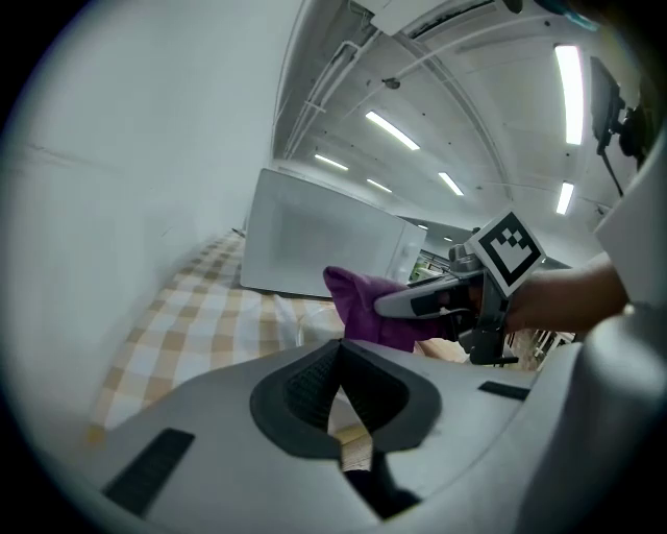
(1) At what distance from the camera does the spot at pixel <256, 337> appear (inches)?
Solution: About 9 inches.
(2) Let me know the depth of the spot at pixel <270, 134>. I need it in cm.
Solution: Roughly 202 centimetres from the viewpoint.
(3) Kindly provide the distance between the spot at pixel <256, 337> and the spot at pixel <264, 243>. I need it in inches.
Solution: Best guess: 7 inches.
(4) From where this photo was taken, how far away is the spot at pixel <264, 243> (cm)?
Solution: The depth is 29 centimetres.
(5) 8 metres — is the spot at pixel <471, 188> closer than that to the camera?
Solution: yep
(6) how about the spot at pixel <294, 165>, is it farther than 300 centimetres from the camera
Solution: yep
